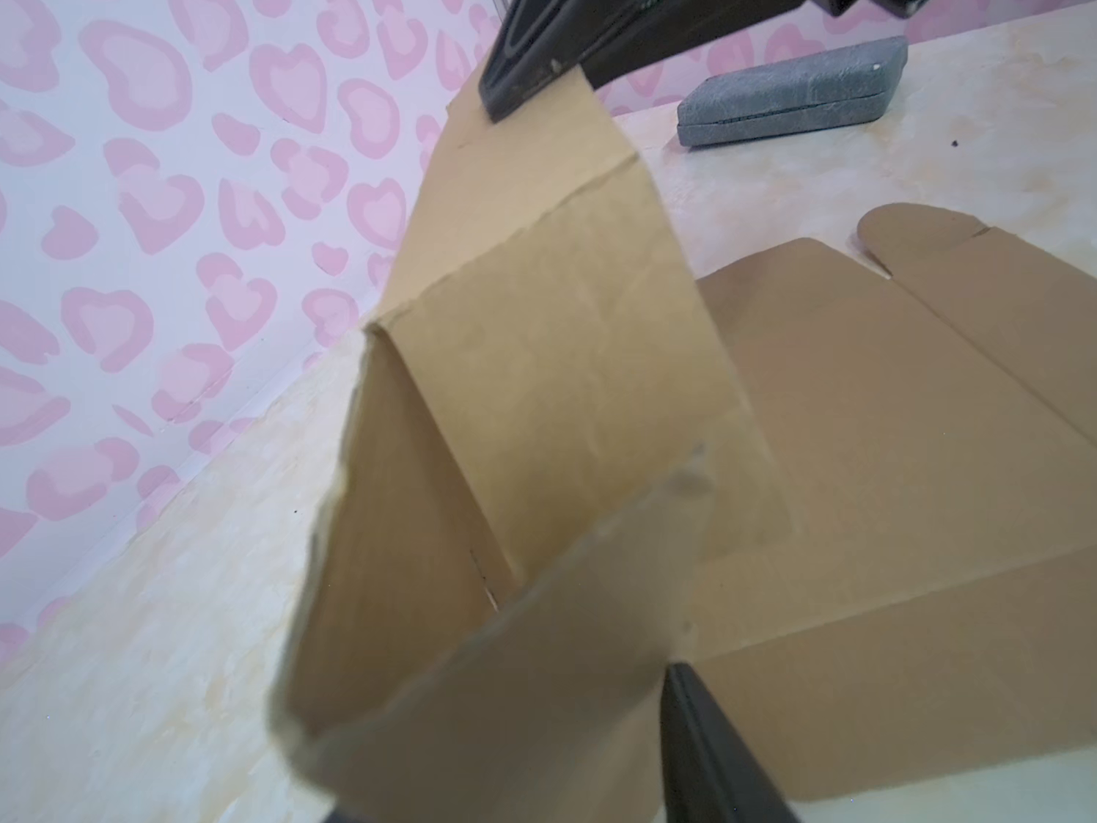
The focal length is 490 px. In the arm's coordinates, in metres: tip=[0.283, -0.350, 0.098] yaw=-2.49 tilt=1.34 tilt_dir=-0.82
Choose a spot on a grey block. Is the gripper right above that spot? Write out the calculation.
Grey block: at (826, 89)
Where the gripper would land: (673, 810)
Gap right in the image: about 0.197 m
Gap up in the image: about 0.369 m
Image right, in the arm's axes = (cos(yaw), sin(yaw)) = (cos(-2.49), sin(-2.49)) = (-0.795, -0.606)
Image up, in the arm's axes = (-sin(yaw), cos(yaw)) = (0.606, -0.795)
Move = gap right * image right + gap up * image up = 0.197 * (-0.795, -0.606) + 0.369 * (0.606, -0.795) = (0.067, -0.413) m
Target = tip + move = (0.283, -0.350) + (0.067, -0.413) = (0.350, -0.763) m
Length of the move = sqrt(0.067^2 + (-0.413)^2) = 0.418 m
Lined up (within 0.02 m)? 0.418 >= 0.02, so no
